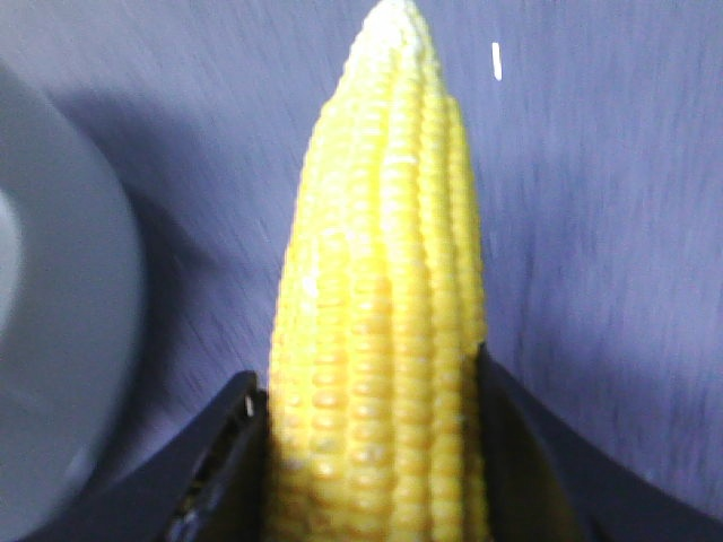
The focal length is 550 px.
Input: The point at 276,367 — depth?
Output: The depth is 10.2 cm.
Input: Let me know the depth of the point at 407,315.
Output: 9.5 cm from the camera.
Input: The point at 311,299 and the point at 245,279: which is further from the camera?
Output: The point at 245,279 is farther.
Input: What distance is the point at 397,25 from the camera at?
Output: 13.2 cm from the camera.
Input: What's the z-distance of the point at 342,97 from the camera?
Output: I'd say 12.6 cm.
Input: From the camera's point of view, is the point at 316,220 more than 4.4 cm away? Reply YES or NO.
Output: YES.
